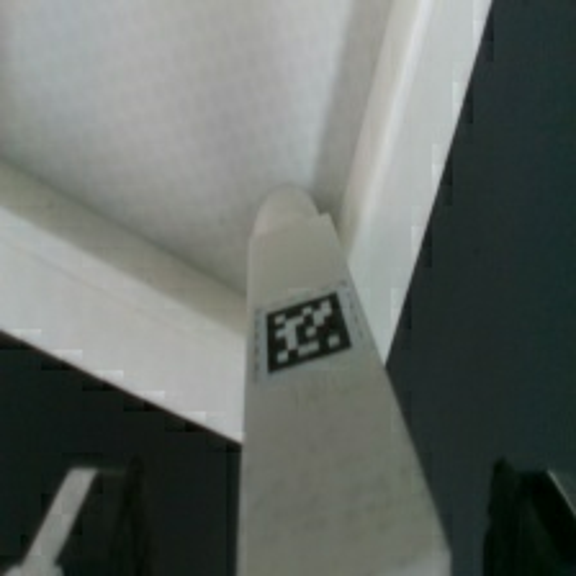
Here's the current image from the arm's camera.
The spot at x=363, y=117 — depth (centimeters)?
Close to 17.7 cm.
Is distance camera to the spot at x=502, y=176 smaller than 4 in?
No
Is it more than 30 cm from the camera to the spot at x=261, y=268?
No
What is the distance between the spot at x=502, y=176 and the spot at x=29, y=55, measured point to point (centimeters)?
Approximately 20.8 cm.
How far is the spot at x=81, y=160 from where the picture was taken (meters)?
Maybe 0.169 m.
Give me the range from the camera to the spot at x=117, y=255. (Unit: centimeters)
Roughly 16.2 cm from the viewpoint.
